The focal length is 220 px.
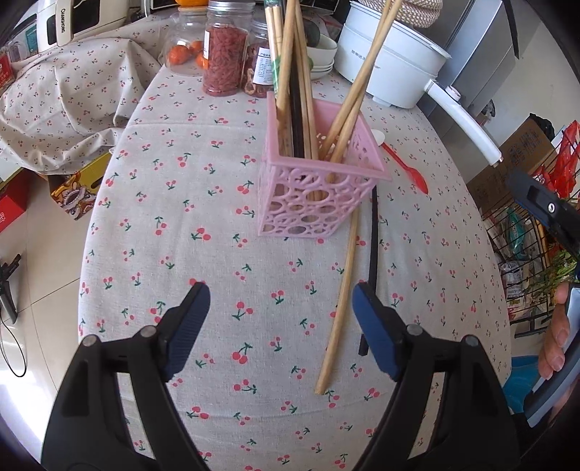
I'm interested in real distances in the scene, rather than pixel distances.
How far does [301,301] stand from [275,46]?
186mm

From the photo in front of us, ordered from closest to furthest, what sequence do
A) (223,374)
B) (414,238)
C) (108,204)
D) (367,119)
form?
(223,374), (108,204), (414,238), (367,119)

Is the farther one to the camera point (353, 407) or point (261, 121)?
point (261, 121)

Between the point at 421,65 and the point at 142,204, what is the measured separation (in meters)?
0.45

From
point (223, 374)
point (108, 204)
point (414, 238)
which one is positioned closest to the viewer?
point (223, 374)

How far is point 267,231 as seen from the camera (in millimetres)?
180

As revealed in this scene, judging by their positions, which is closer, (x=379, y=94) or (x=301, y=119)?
(x=301, y=119)

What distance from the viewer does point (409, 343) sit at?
0.211ft

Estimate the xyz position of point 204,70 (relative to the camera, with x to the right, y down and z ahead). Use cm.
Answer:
(-9.8, -20.3, 22.3)

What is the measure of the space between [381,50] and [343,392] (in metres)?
0.45

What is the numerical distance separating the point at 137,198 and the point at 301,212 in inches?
5.89

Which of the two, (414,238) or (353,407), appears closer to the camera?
(353,407)

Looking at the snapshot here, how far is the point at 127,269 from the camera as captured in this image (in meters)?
0.15

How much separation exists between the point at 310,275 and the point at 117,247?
0.17 m

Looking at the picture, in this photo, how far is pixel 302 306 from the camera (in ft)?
0.55

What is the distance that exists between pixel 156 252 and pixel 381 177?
6.71 inches

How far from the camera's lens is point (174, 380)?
0.12 m

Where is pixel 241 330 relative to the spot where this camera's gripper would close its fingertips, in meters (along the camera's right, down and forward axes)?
(-0.028, 0.040, 0.019)

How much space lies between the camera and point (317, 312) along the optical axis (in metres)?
0.17

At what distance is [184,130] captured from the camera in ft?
0.71

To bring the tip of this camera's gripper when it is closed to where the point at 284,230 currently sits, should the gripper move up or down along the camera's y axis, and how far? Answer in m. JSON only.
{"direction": "up", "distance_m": 0.033}

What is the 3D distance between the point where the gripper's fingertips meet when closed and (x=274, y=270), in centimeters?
4.5

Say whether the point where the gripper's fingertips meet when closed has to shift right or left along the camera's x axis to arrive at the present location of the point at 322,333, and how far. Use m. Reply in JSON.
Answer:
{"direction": "right", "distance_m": 0.034}

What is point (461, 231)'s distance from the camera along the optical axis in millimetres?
249

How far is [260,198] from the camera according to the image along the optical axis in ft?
0.62

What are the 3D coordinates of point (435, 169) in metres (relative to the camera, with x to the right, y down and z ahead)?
(0.257, -0.098, 0.297)

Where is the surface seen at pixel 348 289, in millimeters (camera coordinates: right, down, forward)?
(58, 52, 178)
